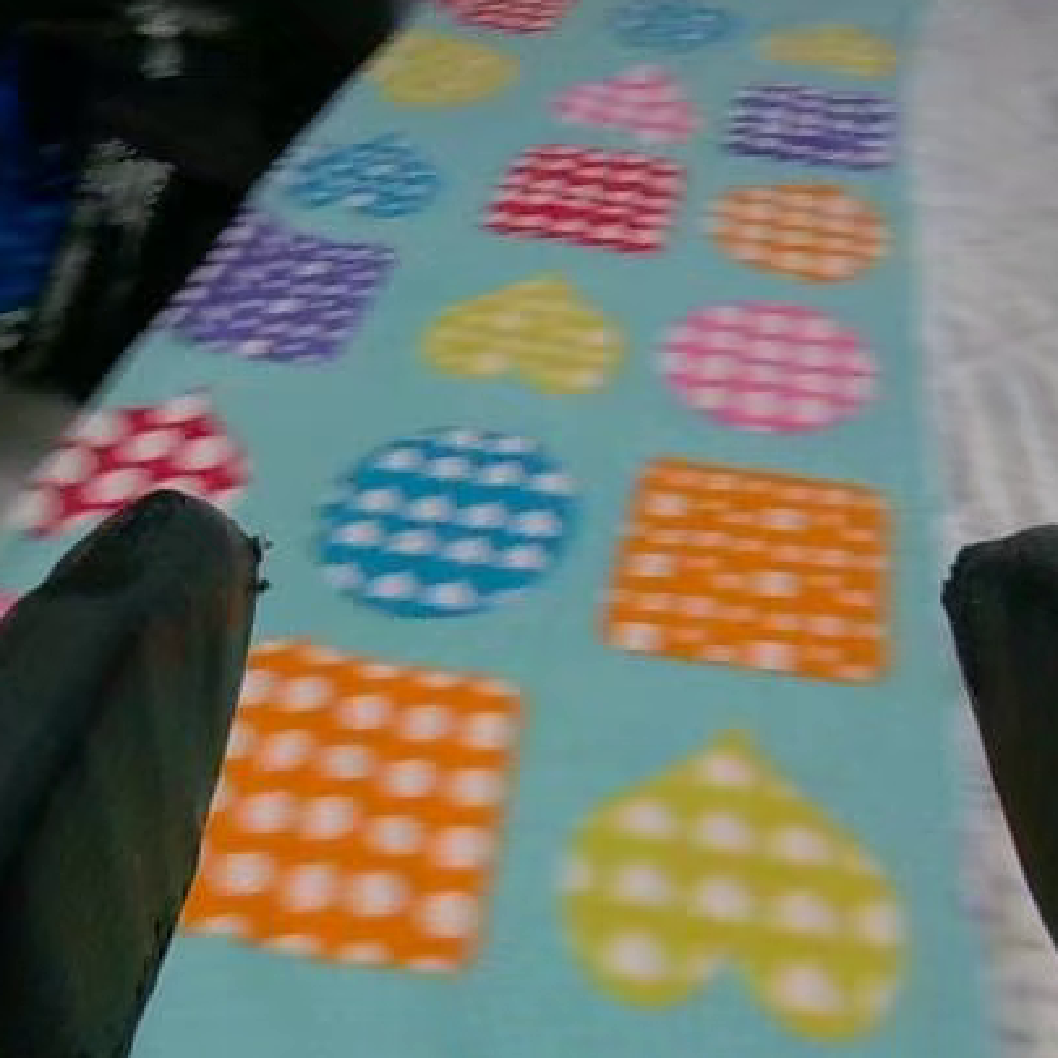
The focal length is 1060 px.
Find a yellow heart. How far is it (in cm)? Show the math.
Position in the image: (709, 865)
Edges: (614, 800), (851, 1036)
Size in pixels = √((851 - 614)² + (1036 - 800)²) = 334 px
True size ≈ 12.1 cm
Depth = focal length × true size / size in pixels = 1060 × 12.1 / 334 = 38.4 cm
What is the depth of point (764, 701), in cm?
48.0
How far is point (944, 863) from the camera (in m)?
0.423
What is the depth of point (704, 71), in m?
0.952
